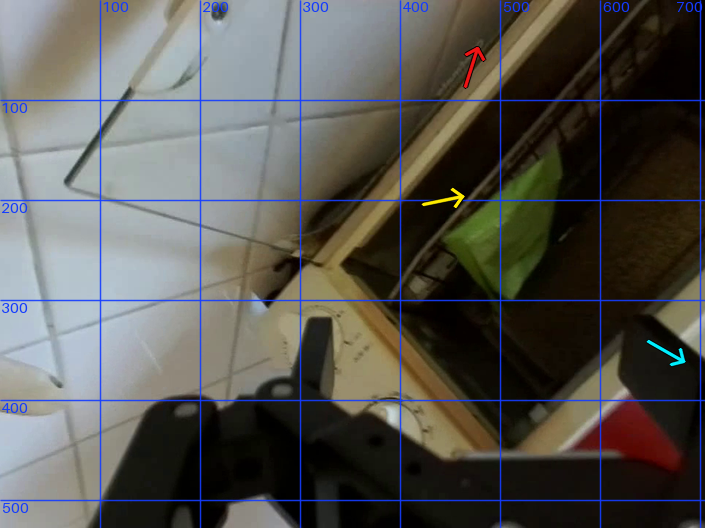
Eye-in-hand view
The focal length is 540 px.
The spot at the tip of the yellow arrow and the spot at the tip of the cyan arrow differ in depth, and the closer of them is the spot at the tip of the cyan arrow.
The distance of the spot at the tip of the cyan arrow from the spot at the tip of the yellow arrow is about 269 mm.
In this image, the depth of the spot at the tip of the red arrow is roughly 326 mm.
